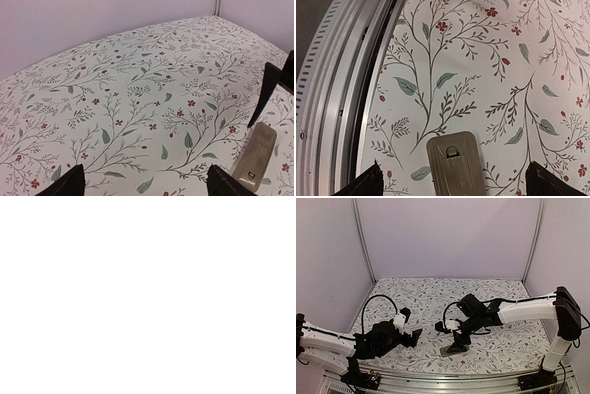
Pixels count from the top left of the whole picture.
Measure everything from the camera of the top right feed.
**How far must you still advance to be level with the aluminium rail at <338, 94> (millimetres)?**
about 105 millimetres

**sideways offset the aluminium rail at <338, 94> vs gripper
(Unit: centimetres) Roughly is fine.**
left 15 centimetres

